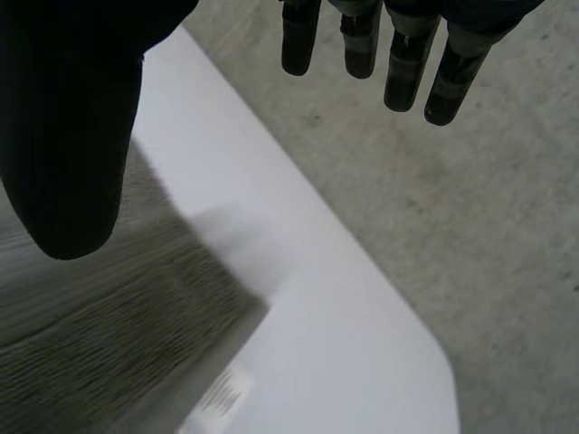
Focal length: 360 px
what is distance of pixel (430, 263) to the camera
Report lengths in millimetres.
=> 556 millimetres
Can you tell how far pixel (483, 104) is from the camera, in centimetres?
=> 48.7 centimetres
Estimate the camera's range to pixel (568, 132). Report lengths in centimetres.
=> 46.0 centimetres
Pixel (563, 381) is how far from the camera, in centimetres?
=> 52.2 centimetres
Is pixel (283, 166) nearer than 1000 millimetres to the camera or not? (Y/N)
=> Y
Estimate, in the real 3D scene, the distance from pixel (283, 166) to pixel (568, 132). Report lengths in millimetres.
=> 385 millimetres
